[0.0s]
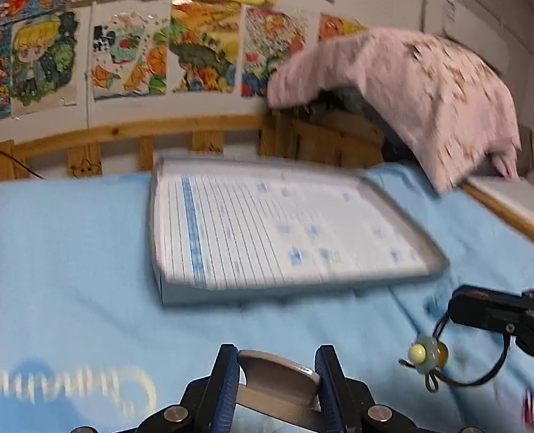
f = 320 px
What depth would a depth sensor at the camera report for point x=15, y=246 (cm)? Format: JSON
{"value_cm": 22.8}
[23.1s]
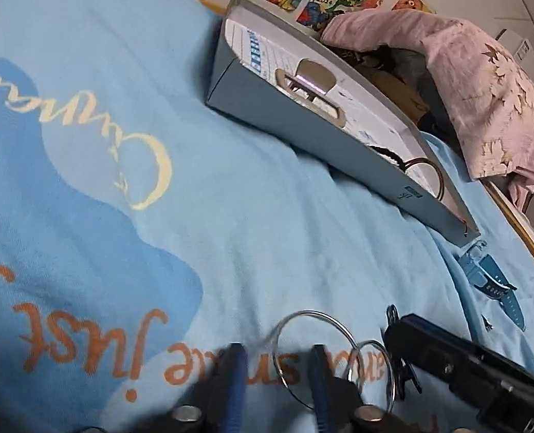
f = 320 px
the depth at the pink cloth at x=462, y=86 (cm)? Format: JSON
{"value_cm": 55.0}
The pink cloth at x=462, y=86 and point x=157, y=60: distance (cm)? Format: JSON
{"value_cm": 63.6}
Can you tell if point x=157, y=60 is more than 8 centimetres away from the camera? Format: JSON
{"value": true}
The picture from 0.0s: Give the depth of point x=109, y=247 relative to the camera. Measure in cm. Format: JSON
{"value_cm": 28.8}
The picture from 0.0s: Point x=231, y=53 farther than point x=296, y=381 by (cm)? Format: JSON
{"value_cm": 95.6}
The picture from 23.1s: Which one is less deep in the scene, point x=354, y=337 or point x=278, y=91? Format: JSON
{"value": "point x=354, y=337"}
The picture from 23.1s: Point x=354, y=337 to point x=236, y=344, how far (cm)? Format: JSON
{"value_cm": 5.8}
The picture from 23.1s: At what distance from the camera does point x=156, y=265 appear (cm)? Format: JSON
{"value_cm": 9.6}
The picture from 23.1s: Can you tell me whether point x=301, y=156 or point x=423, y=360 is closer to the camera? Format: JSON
{"value": "point x=423, y=360"}
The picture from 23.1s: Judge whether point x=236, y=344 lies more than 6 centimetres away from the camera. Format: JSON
{"value": true}
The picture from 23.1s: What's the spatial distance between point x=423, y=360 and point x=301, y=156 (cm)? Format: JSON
{"value_cm": 15.4}
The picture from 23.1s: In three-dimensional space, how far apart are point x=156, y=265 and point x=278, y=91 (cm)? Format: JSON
{"value_cm": 13.4}
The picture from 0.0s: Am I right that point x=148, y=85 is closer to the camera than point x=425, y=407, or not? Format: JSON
{"value": false}
